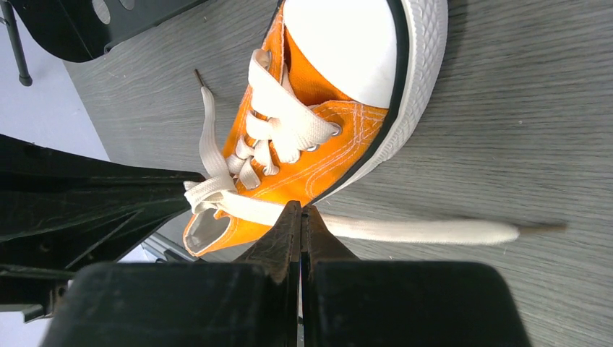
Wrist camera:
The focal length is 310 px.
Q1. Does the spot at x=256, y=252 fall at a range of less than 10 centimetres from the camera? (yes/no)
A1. yes

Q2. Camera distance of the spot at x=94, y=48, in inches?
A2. The camera is 11.9 inches from the spot at x=94, y=48.

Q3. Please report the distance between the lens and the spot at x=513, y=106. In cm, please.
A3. Estimated at 12.7 centimetres.

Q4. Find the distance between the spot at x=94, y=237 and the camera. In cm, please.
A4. It's about 16.1 centimetres away.

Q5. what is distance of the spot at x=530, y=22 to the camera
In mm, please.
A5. Depth: 112 millimetres.

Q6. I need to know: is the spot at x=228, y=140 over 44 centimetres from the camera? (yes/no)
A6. no

